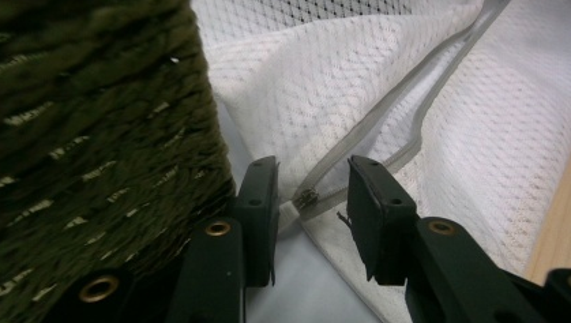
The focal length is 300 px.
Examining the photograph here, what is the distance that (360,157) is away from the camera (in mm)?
99

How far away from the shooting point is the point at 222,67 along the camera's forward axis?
13.1 centimetres

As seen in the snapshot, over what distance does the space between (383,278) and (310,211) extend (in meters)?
0.048

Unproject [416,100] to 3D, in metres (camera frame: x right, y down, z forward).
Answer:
(0.079, -0.037, 0.177)

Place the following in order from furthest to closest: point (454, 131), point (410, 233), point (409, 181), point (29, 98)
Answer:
point (454, 131), point (409, 181), point (410, 233), point (29, 98)

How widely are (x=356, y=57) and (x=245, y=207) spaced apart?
4.28 inches

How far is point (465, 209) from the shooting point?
149 millimetres

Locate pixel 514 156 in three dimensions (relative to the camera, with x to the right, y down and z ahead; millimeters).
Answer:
(131, -3, 168)

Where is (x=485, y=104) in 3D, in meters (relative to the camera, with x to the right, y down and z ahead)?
(0.128, -0.036, 0.187)

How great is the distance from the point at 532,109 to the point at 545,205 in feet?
0.215

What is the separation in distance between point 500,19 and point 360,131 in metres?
0.181

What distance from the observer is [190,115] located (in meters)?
0.064

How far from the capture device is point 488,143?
0.173 m

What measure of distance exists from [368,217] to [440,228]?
18 mm

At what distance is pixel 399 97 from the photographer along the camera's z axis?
0.573 ft

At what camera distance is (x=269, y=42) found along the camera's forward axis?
0.140 meters

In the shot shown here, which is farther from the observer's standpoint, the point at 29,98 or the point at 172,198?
the point at 172,198

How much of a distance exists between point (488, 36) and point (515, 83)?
0.151ft

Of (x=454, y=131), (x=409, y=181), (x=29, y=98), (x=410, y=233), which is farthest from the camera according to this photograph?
(x=454, y=131)

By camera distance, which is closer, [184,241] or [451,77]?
[184,241]

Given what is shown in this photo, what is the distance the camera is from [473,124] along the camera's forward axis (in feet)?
0.589

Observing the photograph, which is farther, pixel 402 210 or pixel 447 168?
pixel 447 168

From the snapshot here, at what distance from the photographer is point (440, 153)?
164 mm
